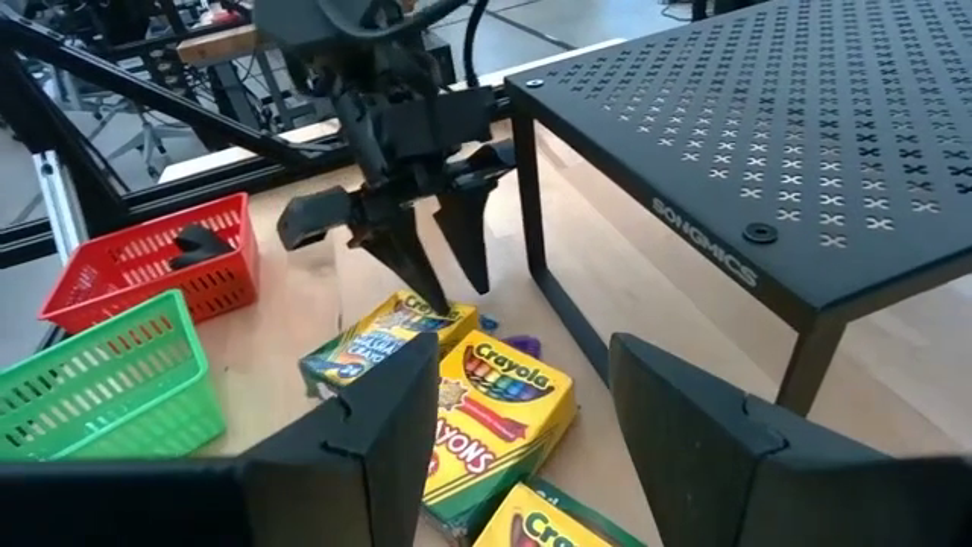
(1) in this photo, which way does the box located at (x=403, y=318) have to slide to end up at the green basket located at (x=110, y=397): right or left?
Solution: left
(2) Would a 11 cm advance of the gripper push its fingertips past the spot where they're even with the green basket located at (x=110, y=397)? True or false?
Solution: false
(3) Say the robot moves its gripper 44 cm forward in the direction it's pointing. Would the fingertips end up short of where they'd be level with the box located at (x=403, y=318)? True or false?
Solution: false
